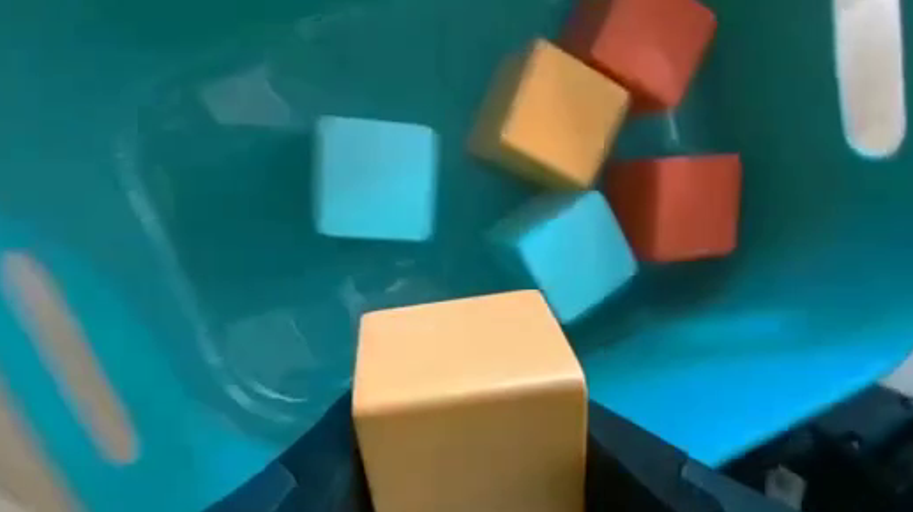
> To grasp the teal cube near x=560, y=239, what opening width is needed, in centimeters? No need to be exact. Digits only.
3
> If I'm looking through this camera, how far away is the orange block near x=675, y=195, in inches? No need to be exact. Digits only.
7
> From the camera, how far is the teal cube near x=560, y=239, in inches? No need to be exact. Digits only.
7
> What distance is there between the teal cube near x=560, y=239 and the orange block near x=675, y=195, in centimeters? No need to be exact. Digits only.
4
